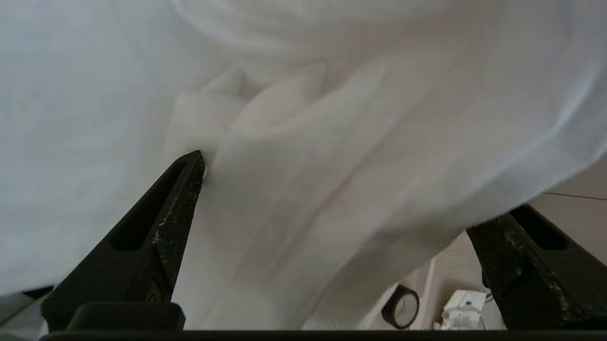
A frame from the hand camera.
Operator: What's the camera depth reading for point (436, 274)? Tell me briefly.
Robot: Depth: 0.429 m.
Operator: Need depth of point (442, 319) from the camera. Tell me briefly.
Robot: Maybe 0.439 m.
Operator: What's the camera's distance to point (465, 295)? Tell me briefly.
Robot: Its depth is about 0.451 m.
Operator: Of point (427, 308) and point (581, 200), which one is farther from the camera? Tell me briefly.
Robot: Point (581, 200), I'd say.
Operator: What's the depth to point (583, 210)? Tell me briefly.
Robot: Roughly 0.584 m from the viewpoint.
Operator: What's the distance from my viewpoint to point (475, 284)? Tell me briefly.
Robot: 0.470 m from the camera.
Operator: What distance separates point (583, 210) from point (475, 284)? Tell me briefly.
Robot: My estimate is 0.312 m.
